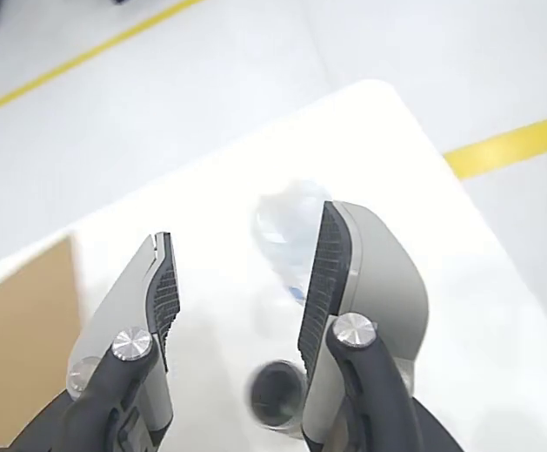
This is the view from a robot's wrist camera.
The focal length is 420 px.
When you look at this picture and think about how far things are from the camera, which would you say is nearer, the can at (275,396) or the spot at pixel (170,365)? the can at (275,396)
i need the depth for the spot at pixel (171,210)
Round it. ~22 inches
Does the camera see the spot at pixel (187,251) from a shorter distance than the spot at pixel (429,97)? yes
